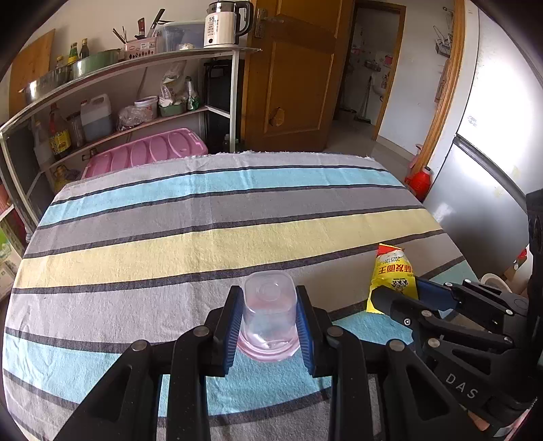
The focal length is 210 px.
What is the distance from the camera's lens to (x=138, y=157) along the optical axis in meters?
0.66

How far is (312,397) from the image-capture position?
3.90 inches

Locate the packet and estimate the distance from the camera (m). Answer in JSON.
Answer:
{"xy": [393, 271], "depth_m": 0.138}

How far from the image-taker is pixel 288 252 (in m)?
0.18

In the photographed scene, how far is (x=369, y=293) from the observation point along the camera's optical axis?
0.508 ft

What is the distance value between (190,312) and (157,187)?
0.17 m

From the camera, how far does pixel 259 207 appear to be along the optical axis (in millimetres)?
213

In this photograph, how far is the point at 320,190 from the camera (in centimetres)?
24.7

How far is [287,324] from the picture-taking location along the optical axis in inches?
4.39

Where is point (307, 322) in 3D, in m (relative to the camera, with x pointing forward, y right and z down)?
(0.086, 0.017, 0.037)

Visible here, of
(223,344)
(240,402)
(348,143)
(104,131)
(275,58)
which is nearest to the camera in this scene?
(223,344)

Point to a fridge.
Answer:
[485,135]

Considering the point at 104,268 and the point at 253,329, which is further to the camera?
the point at 104,268

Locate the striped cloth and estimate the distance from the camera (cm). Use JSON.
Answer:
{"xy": [203, 217], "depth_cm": 19.5}

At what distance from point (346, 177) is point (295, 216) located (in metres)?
0.13

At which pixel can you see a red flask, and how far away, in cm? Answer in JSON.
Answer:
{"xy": [421, 181], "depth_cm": 89.0}

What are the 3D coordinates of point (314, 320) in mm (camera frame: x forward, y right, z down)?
(87, 20, 37)

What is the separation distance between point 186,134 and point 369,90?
346.9cm

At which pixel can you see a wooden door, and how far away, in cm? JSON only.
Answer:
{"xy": [291, 74], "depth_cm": 91.6}

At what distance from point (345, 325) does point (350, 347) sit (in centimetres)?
7.7

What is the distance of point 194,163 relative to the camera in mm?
263

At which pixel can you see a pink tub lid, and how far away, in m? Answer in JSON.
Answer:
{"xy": [143, 152], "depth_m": 0.685}

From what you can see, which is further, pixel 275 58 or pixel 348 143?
pixel 348 143
